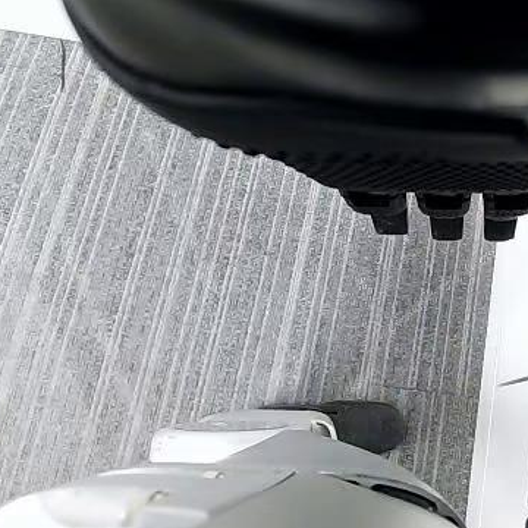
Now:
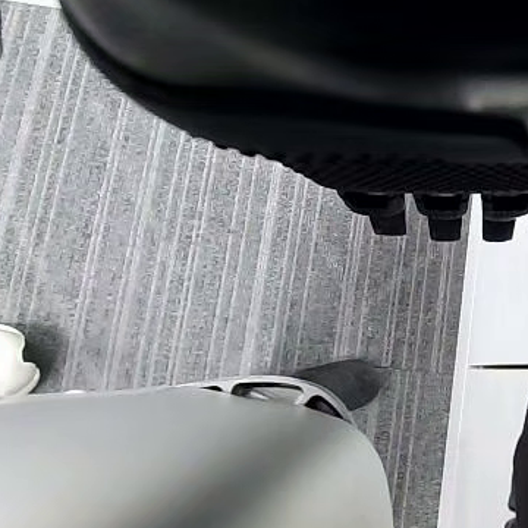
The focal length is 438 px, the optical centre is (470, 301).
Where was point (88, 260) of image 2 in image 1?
[129, 278]
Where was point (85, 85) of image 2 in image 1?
[139, 117]
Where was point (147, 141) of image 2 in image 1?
[193, 168]
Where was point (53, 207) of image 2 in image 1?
[100, 228]
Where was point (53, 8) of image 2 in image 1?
hidden
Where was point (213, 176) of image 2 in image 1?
[253, 202]
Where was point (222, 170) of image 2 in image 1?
[261, 196]
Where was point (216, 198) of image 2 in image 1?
[254, 222]
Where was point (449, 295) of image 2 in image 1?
[475, 318]
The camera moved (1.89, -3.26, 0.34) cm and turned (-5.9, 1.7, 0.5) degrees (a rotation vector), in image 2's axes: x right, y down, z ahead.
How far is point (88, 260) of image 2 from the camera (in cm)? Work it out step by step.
Same point in image 1: (129, 278)
Lens distortion: small
Corrected for the turn = (129, 278) rotated by (5.9, -1.7, -0.5) degrees = (103, 234)
Shift in y = 234 − 260 = -26 px
Pixels from centre = 234 − 301 = -67 px
Depth = (focal length × move down − pixels from centre × move ahead) ÷ shift = (438 × (-3.26) − (-67) × 0.34) ÷ (-26) = (-1427.88 − (-22.78)) ÷ (-26) = -1405.1 ÷ (-26) = 54.0 cm
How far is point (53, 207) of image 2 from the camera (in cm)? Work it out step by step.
Same point in image 1: (100, 228)
Lens distortion: small
Corrected for the turn = (100, 228) rotated by (5.9, -1.7, -0.5) degrees = (67, 182)
Shift in y = 182 − 207 = -25 px
Pixels from centre = 182 − 301 = -119 px
Depth = (focal length × move down − pixels from centre × move ahead) ÷ shift = (438 × (-3.26) − (-119) × 0.34) ÷ (-25) = (-1427.88 − (-40.46)) ÷ (-25) = -1387.42 ÷ (-25) = 55.5 cm
